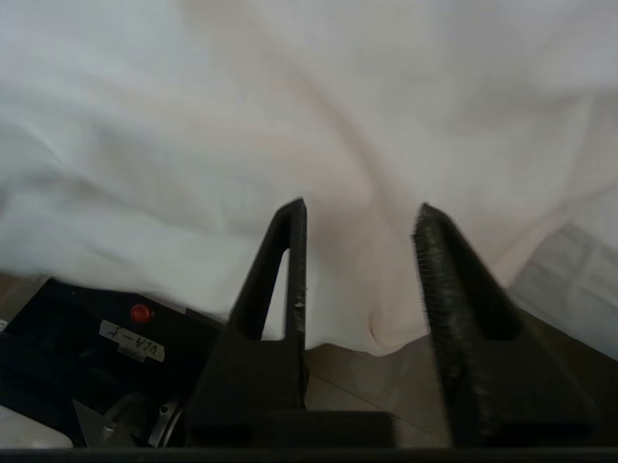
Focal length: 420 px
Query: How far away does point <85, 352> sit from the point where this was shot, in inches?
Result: 23.6
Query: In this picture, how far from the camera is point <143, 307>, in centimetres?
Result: 61.8
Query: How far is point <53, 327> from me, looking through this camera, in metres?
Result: 0.607
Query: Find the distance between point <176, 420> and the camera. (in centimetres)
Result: 58.2
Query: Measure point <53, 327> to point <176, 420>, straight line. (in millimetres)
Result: 218
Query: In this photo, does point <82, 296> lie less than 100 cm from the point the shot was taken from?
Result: yes
